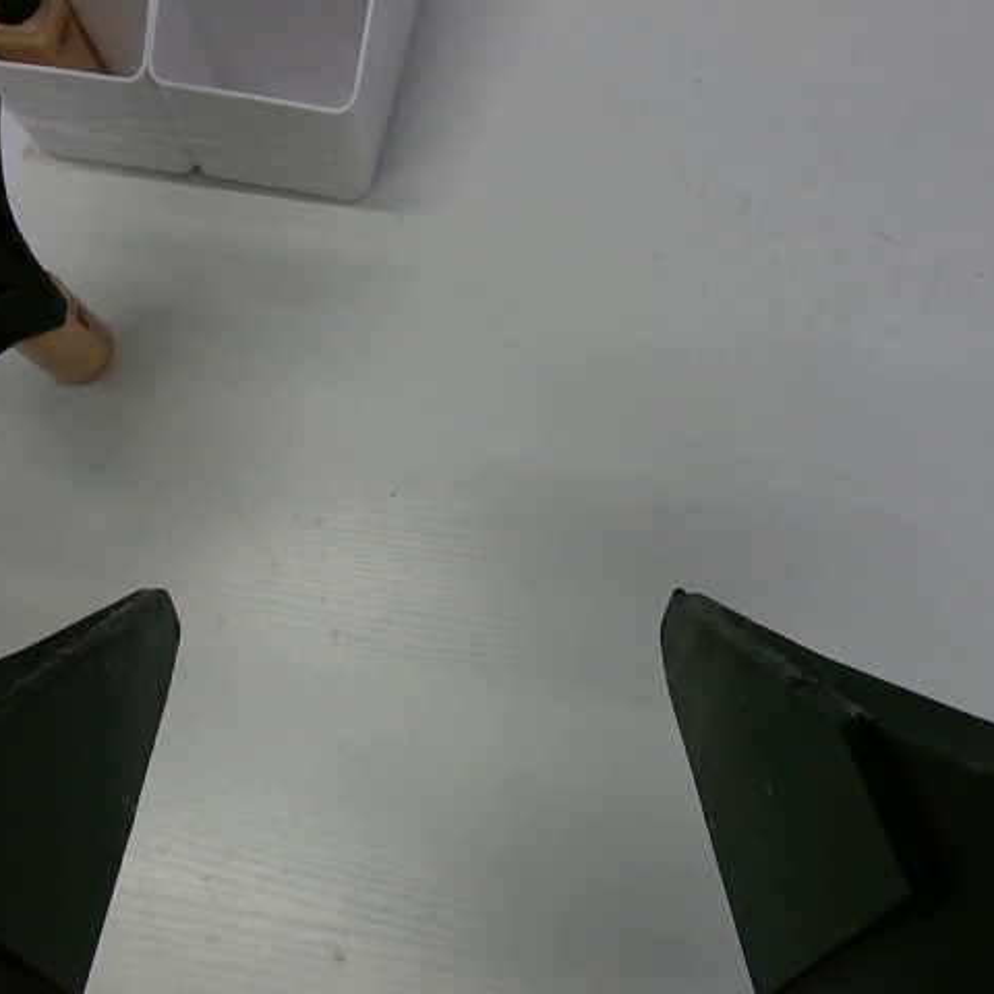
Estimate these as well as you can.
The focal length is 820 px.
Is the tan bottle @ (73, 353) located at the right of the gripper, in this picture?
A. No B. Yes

A.

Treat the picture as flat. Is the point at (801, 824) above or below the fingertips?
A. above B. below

B.

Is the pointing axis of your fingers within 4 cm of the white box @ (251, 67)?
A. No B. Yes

A.

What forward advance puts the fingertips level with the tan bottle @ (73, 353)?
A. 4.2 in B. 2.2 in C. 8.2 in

C.

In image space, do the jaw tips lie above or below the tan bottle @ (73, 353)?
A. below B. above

A.

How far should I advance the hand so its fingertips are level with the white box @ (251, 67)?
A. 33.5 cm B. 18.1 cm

A.

